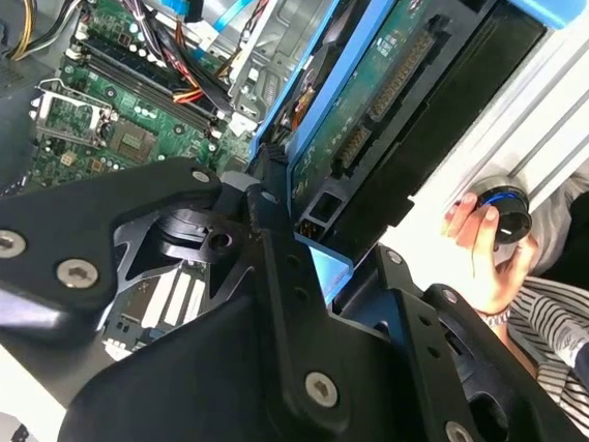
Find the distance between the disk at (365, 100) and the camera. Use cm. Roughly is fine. 10 cm
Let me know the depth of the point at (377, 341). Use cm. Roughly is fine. 9 cm
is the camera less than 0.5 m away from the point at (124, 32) Yes
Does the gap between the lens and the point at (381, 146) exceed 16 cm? No
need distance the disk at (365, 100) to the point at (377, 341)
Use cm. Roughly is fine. 6 cm
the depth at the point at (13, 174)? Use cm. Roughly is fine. 42 cm
